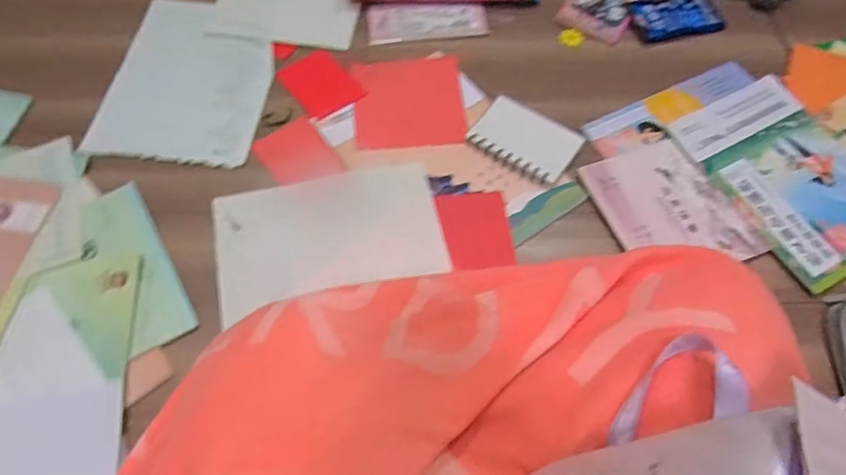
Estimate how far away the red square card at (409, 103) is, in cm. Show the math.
Endpoints: (354, 108), (465, 108)
True span ≈ 14.7 cm
Span in pixels = 465 - 354 = 111 px
Focal length ≈ 550 px
Distance = focal length × true span / span in pixels = 550 × 14.7 / 111 = 72.8 cm
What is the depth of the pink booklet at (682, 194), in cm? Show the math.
Endpoints: (577, 169), (769, 249)
True span ≈ 24.9 cm
Span in pixels = √((769 - 577)² + (249 - 169)²) = 208 px
Distance = focal length × true span / span in pixels = 550 × 24.9 / 208 = 65.8 cm
